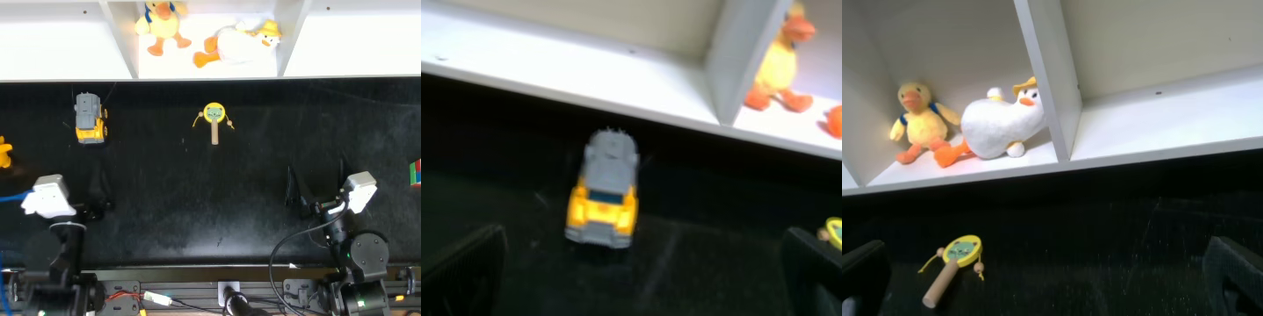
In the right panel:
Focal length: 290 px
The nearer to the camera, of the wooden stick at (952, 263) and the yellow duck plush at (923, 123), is the wooden stick.
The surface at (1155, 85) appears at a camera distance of 459 mm.
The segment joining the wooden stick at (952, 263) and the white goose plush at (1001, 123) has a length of 173 mm.
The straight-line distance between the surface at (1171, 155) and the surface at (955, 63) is 358 mm.
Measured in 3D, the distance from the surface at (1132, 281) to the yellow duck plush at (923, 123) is 379 mm.
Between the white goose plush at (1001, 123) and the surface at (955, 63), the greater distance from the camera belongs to the surface at (955, 63).
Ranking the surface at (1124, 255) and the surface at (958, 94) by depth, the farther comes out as the surface at (958, 94).
